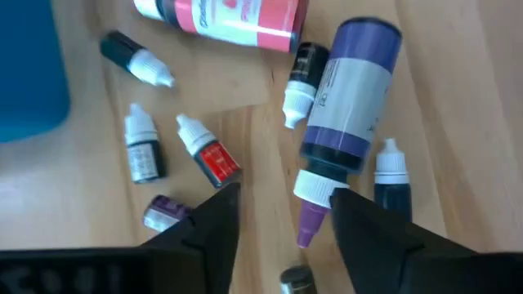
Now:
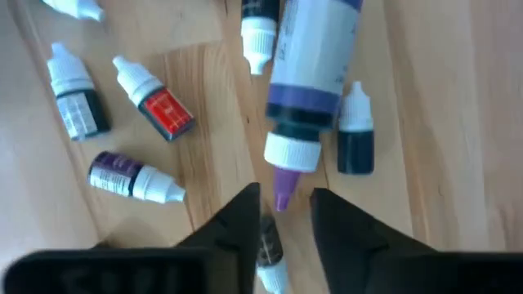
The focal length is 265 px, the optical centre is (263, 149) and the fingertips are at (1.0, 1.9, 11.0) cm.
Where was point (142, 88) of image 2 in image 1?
[198, 141]
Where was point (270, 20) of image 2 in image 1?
[311, 86]
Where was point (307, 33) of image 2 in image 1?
[345, 84]
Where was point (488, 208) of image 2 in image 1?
out of view
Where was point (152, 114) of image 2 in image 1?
[205, 163]
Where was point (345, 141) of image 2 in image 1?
[381, 194]
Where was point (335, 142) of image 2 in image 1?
[372, 194]
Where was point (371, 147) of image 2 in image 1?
[408, 200]
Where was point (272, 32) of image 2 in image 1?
[311, 97]
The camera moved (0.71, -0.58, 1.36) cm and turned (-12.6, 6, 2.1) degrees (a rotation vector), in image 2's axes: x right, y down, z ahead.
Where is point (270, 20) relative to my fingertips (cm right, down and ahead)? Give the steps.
Same point in image 1: (311, 86)
Lens distortion: small
Corrected for the turn = (311, 86) rotated by (12.6, -6, -2.1) degrees = (282, 20)
Parallax in x = 282 - 270 = 12 px
Pixels from centre = 282 - 263 = 19 px
Depth = (focal length * move right - pixels from centre * move ahead) / parallax = (265 * 0.71 - 19 * 1.36) / 12 = (188.15 - 25.84) / 12 = 162.31 / 12 = 13.5 cm
Right of the camera = (x - centre x) * depth / focal length = (270 - 263) * 13.5 / 265 = 0.4 cm
Down from the camera = (y - centre y) * depth / focal length = (20 - 149) * 13.5 / 265 = -6.6 cm
From the fingertips = (right, down, depth) - fingertips = (0.4, -6.6, 13.5) - (1.0, 1.9, 11.0) = (-0.6, -8.5, 2.5) cm
Between the fingers? no
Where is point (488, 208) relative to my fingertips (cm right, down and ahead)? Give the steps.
Same point in image 1: out of view, so can't triangulate
Depth ≈ 16.7 cm
Right of the camera = (x - centre x) * depth / focal length = (488 - 263) * 16.7 / 265 = 14.2 cm
Down from the camera = (y - centre y) * depth / focal length = (208 - 149) * 16.7 / 265 = 3.7 cm
From the fingertips = (right, down, depth) - fingertips = (14.2, 3.7, 16.7) - (1.0, 1.9, 11.0) = (13.2, 1.8, 5.7) cm
Between the fingers? no
